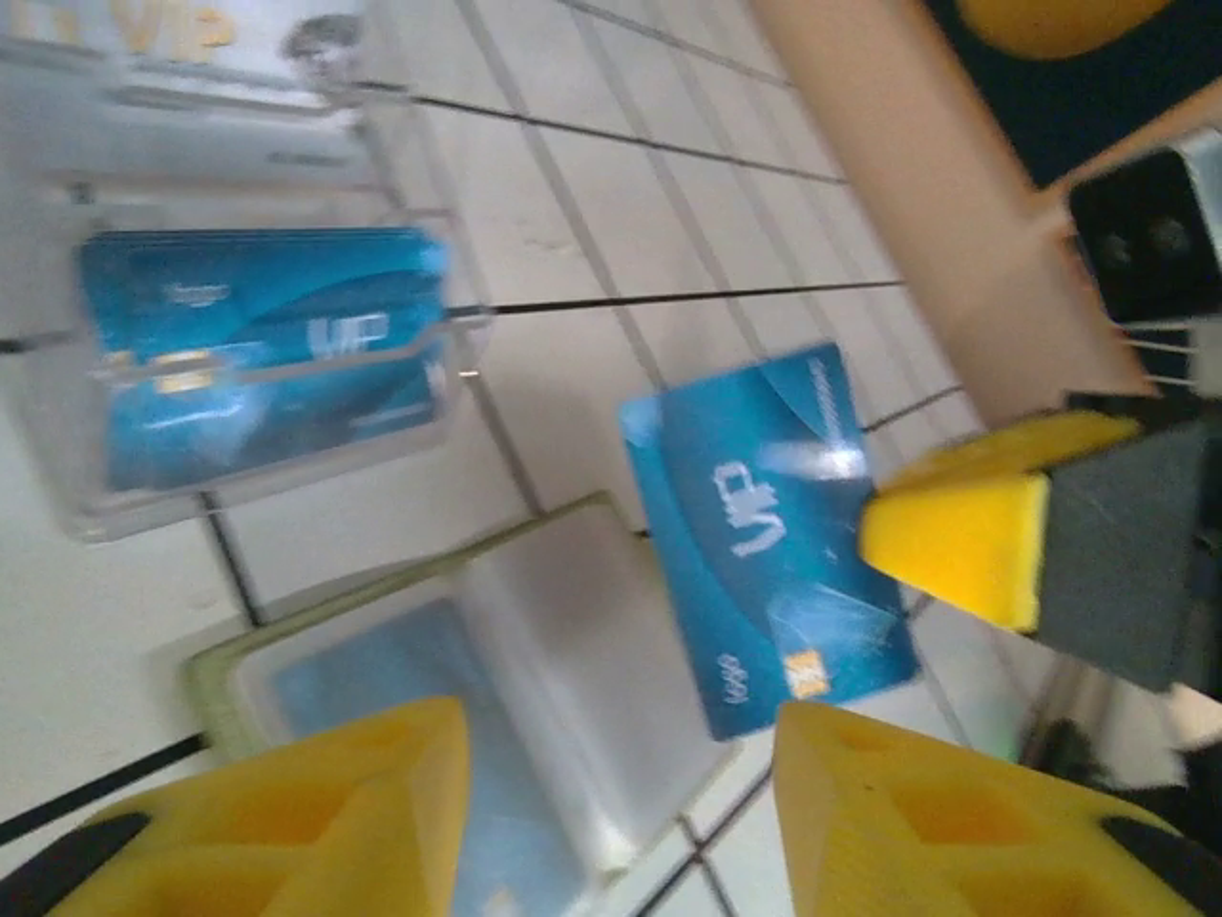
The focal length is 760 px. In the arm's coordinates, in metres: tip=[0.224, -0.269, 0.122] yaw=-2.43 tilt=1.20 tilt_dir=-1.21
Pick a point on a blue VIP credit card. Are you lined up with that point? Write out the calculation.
Blue VIP credit card: at (749, 457)
Spot straight below the gripper: (273, 837)
Error right in the image ≈ 0.052 m
Error up in the image ≈ 0.074 m
Image right, in the arm's axes = (cos(yaw), sin(yaw)) = (cos(-2.43), sin(-2.43)) = (-0.757, -0.653)
Image up, in the arm's axes = (-sin(yaw), cos(yaw)) = (0.653, -0.757)
Move = error right × image right + error up × image up = 0.052 × (-0.757, -0.653) + 0.074 × (0.653, -0.757) = (0.009, -0.090) m
Goal = tip + move = (0.224, -0.269) + (0.009, -0.090) = (0.233, -0.359) m
Distance to move = √(0.009² + (-0.090)²) = 0.090 m
Lined up (within 0.02 m)? 0.090 ≥ 0.02, so no
